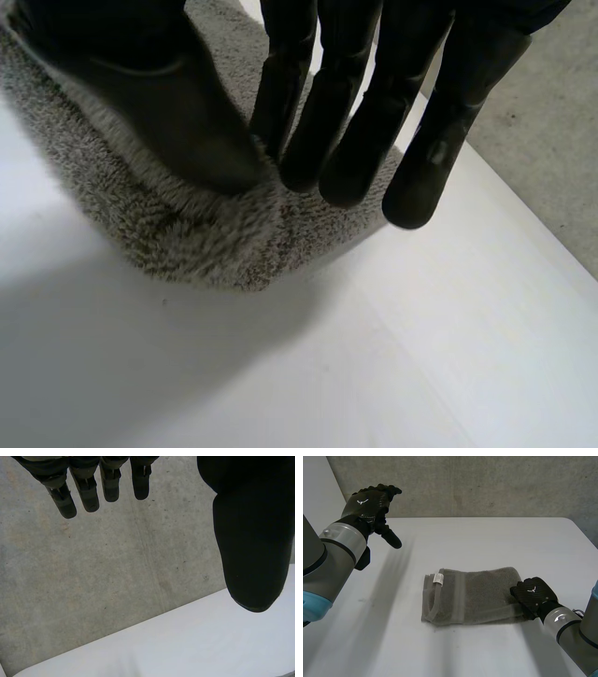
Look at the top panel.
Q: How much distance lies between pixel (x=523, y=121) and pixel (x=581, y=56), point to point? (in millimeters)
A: 110 mm
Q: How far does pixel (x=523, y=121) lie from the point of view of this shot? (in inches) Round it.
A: 23 in
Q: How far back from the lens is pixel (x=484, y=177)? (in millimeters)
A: 561 mm
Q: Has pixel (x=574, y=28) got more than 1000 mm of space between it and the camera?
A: no
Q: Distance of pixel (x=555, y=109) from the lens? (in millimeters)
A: 563 mm
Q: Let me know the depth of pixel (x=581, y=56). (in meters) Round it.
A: 0.53 m
